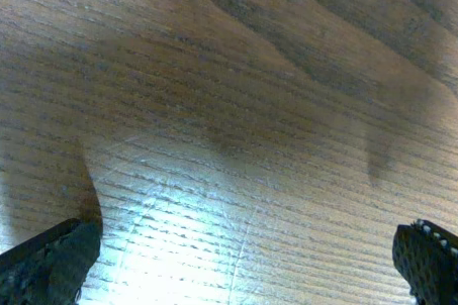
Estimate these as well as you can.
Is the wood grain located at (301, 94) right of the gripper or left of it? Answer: right
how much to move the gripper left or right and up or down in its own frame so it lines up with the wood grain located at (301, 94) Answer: 0.7 in right and 1.4 in up
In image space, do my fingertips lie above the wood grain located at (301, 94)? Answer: No
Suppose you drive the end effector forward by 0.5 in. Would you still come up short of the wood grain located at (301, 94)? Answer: Yes
